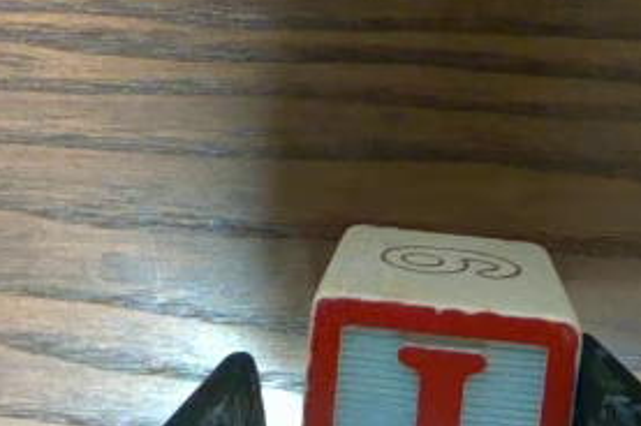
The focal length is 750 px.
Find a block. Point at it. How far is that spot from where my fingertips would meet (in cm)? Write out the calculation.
Where the fingertips would meet: pixel (389, 414), depth ~ 9.5 cm
Block: pixel (440, 376), depth ~ 8.0 cm
Ahead = object depth - fingertip depth = 8.0 - 9.5 = -1.5 cm
Right of the fingertips ~ 0.5 cm
Down from the fingertips ~ -0.9 cm
Straight-line distance = sqrt(ahead**2 + right**2 + down**2) = sqrt((-1.5)**2 + 0.5**2 + (-0.9)**2) = 1.8 cm
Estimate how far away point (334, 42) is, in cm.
10.9
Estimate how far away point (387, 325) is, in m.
0.080
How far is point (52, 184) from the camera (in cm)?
11.4
